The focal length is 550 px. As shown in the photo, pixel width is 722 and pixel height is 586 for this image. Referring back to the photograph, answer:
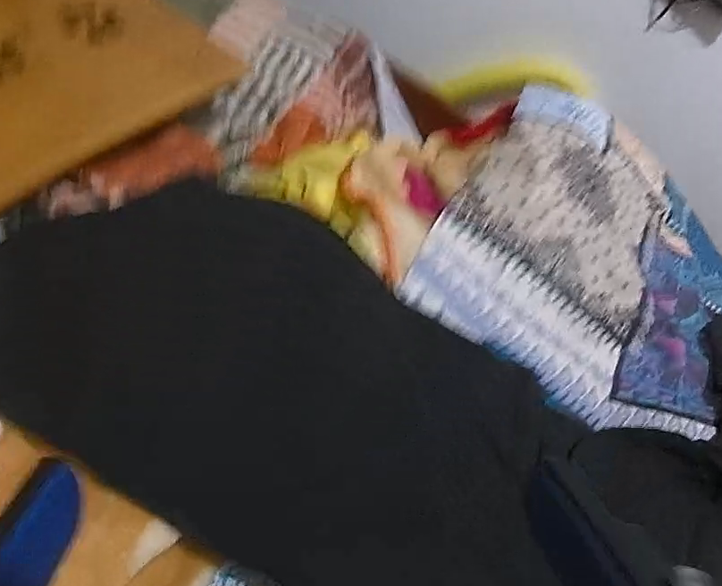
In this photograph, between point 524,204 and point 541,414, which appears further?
point 524,204

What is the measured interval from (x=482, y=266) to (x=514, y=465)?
206 mm

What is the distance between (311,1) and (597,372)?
1.30 m

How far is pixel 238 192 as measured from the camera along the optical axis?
31.1 centimetres

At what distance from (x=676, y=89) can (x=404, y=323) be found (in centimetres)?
127.6

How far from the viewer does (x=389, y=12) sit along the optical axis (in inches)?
52.01

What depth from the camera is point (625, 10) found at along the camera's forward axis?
3.624ft

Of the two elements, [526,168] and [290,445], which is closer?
[290,445]

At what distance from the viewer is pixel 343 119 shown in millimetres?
801

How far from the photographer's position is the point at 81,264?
10.25 inches

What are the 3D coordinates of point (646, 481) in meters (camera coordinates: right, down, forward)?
(0.215, 0.136, 0.351)

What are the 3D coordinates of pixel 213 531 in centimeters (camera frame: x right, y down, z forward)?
(-5.9, 9.8, 20.4)

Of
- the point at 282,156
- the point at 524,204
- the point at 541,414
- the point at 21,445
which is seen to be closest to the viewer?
the point at 21,445

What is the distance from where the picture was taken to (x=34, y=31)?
0.44 meters

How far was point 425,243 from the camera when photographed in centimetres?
45.4

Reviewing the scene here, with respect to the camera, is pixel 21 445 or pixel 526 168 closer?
pixel 21 445

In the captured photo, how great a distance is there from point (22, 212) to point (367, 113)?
58.0 cm

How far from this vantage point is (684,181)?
1.28 metres

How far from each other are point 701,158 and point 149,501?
1500mm

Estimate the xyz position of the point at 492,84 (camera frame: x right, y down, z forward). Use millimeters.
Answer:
(355, -546, 1346)

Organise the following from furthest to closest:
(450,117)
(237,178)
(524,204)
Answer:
(450,117) > (237,178) > (524,204)

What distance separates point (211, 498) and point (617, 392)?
38.5cm

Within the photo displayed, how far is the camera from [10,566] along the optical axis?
7.2 centimetres
